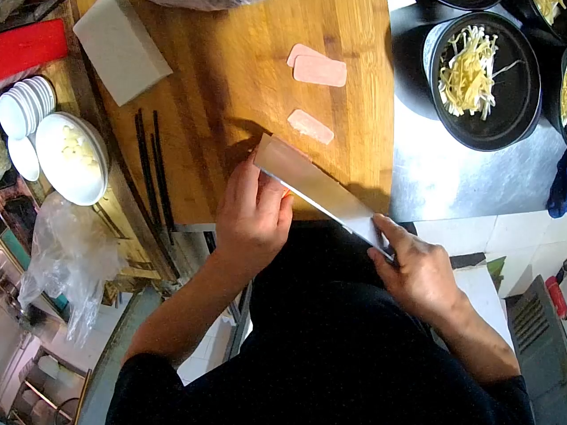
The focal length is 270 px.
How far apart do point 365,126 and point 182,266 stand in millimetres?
514

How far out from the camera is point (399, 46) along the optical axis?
301mm

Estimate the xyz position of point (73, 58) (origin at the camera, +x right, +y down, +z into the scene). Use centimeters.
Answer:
(-34.1, -25.4, 29.5)

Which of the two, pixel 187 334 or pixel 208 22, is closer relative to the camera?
pixel 208 22

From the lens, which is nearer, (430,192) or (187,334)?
(187,334)

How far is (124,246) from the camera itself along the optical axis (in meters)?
0.540

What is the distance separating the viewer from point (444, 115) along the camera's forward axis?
258mm

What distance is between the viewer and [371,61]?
0.937 feet

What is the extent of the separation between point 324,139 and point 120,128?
0.325m

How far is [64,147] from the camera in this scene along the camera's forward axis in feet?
1.168

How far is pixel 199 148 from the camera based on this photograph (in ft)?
1.284

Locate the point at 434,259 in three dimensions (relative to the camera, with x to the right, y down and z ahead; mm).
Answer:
(172, 53, 273)

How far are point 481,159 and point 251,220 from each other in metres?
0.382

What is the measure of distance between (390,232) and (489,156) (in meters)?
0.251

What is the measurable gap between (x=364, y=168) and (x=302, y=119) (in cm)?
11.4

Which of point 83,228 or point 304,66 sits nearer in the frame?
point 304,66

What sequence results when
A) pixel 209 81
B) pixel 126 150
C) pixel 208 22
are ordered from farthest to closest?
1. pixel 126 150
2. pixel 209 81
3. pixel 208 22

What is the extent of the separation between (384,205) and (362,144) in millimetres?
107

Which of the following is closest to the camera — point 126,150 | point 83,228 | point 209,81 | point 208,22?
point 208,22

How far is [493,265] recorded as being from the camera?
1.428 m

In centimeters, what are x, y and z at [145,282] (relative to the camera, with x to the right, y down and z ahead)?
(-36.2, 18.9, 63.8)

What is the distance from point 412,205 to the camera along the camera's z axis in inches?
16.99

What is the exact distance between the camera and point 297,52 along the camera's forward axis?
289 mm
